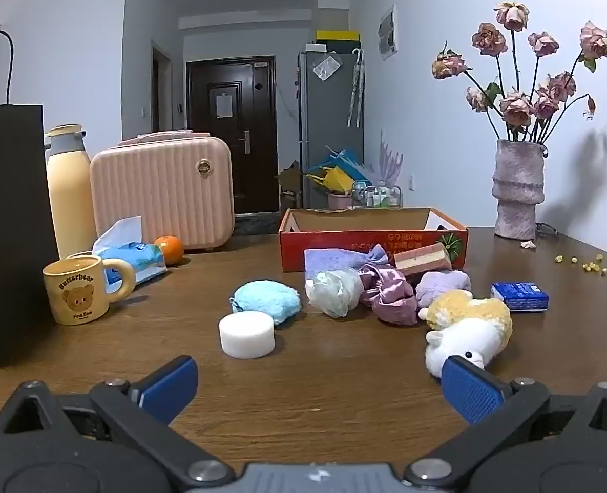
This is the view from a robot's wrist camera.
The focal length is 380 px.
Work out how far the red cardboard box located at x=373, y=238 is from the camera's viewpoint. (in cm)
63.2
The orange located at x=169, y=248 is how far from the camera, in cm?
70.2
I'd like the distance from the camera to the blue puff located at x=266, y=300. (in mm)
465
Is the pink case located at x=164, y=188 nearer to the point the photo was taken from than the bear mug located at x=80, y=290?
nope
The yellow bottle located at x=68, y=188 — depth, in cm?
72.3
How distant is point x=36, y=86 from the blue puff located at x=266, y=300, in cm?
326.1
